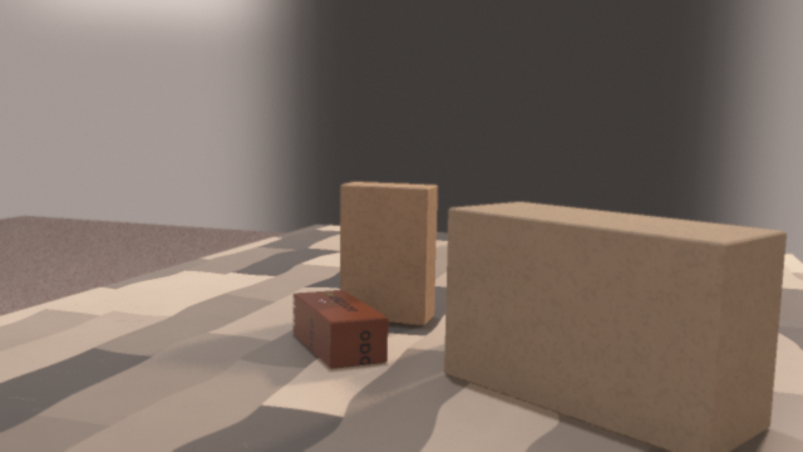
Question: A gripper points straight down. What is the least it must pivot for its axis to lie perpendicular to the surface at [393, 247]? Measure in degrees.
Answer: Around 90 deg.

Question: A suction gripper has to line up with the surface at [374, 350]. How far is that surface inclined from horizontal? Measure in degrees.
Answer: Around 90 deg.

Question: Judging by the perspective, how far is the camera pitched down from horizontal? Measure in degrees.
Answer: Around 8 deg.

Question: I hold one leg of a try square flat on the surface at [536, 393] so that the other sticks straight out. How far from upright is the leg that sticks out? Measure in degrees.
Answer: Around 90 deg.

